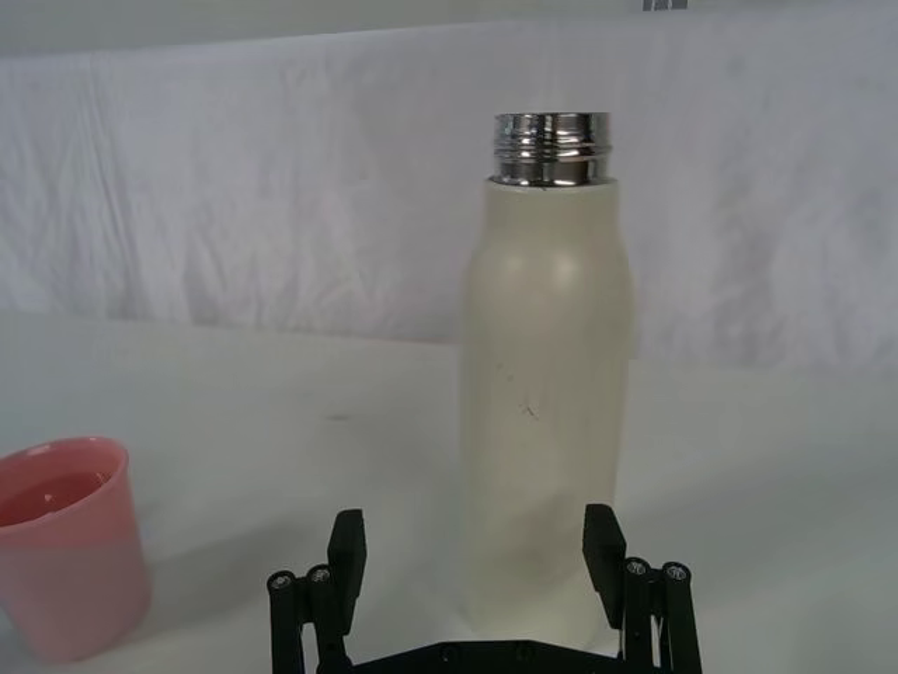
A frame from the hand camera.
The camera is 0.224 meters above the table.
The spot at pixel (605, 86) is 0.251 meters above the table.
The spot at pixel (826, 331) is 0.021 meters above the table.
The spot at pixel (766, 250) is 0.100 meters above the table.
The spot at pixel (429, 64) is 0.276 meters above the table.
